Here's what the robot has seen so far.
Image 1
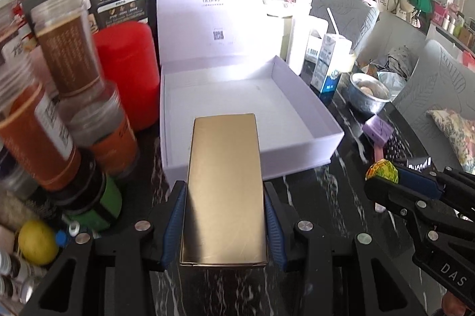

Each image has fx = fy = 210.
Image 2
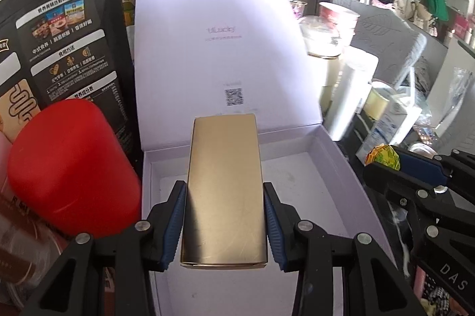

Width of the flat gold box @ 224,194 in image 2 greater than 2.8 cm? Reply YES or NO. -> YES
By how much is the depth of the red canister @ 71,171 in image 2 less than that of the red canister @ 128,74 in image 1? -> 13.5 cm
